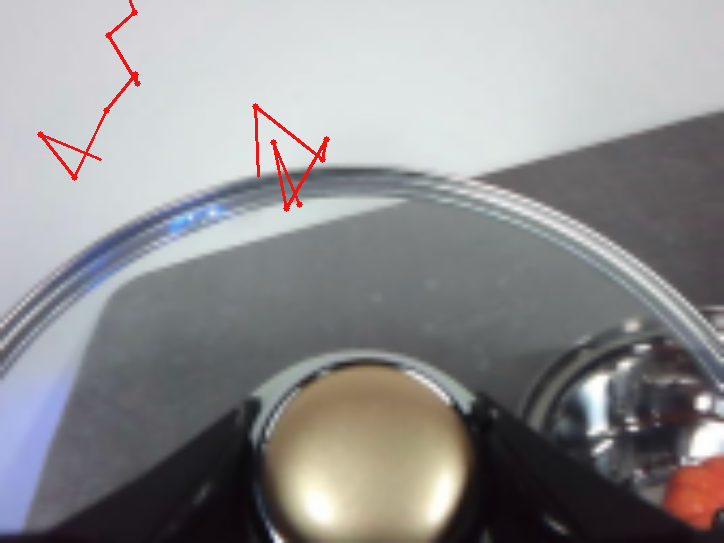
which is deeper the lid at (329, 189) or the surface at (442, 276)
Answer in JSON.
{"estimate": "surface at (442, 276)"}
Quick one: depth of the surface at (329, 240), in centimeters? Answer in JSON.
{"estimate_cm": 84.7}
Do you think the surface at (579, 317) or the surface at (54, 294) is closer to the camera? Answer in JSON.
{"estimate": "surface at (54, 294)"}
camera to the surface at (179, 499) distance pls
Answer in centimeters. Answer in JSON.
{"estimate_cm": 8.6}
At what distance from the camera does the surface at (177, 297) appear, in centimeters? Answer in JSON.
{"estimate_cm": 82.4}
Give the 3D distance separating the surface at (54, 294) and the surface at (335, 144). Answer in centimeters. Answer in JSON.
{"estimate_cm": 67.1}
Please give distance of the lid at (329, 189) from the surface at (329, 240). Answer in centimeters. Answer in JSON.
{"estimate_cm": 66.4}
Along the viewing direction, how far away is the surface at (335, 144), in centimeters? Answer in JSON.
{"estimate_cm": 80.3}
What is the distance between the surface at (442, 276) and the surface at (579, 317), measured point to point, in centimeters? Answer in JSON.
{"estimate_cm": 16.7}
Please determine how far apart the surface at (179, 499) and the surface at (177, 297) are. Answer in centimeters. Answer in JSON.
{"estimate_cm": 77.1}
